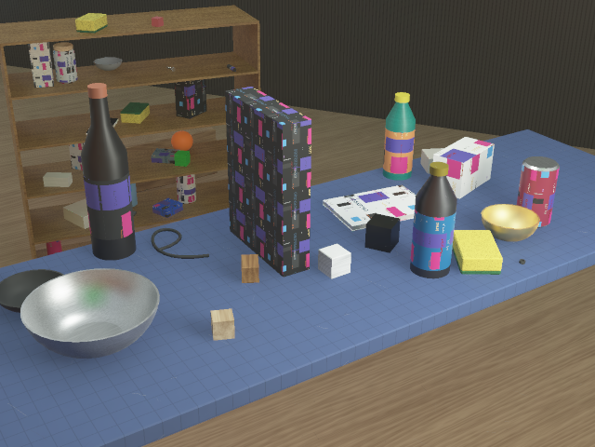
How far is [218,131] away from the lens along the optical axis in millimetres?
4184

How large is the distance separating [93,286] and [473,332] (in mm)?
1611

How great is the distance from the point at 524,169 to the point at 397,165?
0.979ft

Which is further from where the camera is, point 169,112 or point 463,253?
point 169,112

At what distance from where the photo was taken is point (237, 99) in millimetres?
1350

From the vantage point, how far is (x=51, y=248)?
2941 mm

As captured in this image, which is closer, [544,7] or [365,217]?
[365,217]

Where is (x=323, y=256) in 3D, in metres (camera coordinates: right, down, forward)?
(0.044, 0.055, 1.355)

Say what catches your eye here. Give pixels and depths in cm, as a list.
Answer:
- bowl (90, 312): 124.1 cm

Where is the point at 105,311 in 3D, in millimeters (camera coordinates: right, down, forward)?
(-295, 135, 1243)

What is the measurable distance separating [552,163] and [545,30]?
2597mm

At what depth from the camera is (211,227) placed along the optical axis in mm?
1519

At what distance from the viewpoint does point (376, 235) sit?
143.2 centimetres

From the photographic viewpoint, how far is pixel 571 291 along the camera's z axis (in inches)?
110.43

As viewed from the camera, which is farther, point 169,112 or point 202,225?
point 169,112

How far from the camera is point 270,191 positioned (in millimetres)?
1325

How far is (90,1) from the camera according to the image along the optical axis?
4.79 meters

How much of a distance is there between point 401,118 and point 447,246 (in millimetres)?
414
